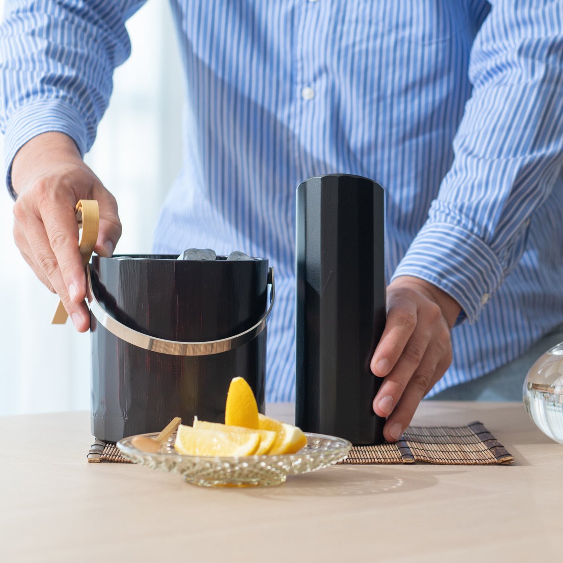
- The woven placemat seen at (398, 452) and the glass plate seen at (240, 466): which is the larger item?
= woven placemat
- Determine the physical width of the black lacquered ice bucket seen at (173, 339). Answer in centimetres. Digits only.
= 17.4
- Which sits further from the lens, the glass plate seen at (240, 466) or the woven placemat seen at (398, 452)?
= woven placemat
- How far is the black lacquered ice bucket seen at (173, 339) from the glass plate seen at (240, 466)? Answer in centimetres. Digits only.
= 17.7
